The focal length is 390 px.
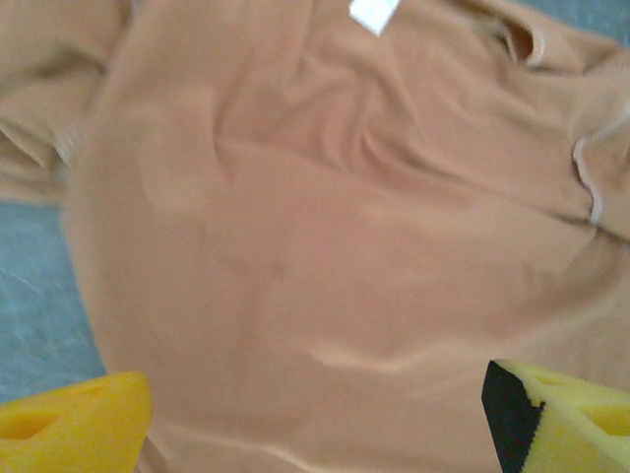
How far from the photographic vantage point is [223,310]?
0.209 m

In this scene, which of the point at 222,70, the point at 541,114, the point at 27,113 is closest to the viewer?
the point at 27,113

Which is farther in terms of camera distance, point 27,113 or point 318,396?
point 318,396

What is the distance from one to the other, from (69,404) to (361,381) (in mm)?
187

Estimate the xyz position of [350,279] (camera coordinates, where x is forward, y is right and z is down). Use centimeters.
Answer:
(23.5, 2.5, 2.5)

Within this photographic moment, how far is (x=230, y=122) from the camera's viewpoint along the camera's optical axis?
0.718 ft

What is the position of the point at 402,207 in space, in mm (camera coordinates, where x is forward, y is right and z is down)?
(252, 60, -20)

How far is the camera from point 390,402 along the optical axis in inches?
9.33

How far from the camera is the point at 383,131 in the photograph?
0.252 m

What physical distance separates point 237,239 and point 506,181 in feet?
0.662

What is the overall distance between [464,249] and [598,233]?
0.139 metres

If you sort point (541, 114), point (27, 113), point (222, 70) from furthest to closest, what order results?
point (541, 114) → point (222, 70) → point (27, 113)

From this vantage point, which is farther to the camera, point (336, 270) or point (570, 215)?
point (570, 215)

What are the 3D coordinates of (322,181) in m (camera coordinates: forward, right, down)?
(0.235, 0.007, -0.034)

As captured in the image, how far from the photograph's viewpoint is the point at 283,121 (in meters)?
0.229

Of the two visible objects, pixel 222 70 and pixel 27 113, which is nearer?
pixel 27 113

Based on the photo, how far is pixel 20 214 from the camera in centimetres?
18.1

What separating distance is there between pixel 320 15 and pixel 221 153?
0.369 ft

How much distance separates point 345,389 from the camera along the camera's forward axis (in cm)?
22.8

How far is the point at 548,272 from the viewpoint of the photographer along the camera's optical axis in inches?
11.42

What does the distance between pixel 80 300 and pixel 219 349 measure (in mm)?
72

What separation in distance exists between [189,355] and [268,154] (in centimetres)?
11.9

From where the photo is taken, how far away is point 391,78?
0.257m
